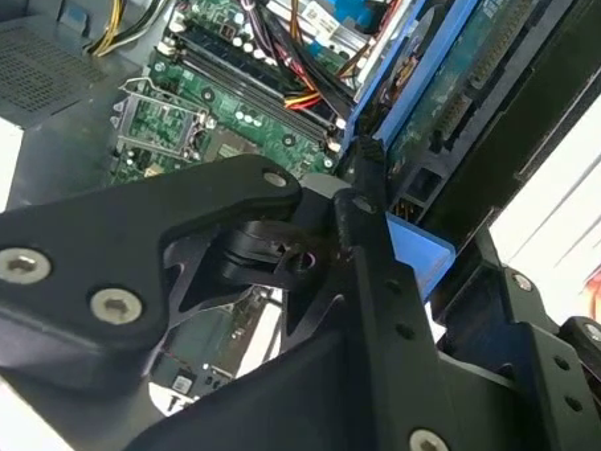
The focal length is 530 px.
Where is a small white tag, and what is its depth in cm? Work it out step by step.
Pixel: (315, 13)
Endpoints: (306, 10), (332, 36)
Apparent span = sqrt((332 - 306)**2 + (36 - 10)**2) = 37 px
Physical span ~ 2.4 cm
Distance from the camera = focal length * physical span / apparent span = 530 * 2.4 / 37 = 34.4 cm
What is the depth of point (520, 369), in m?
0.093
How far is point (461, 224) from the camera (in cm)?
13.1
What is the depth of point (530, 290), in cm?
12.3
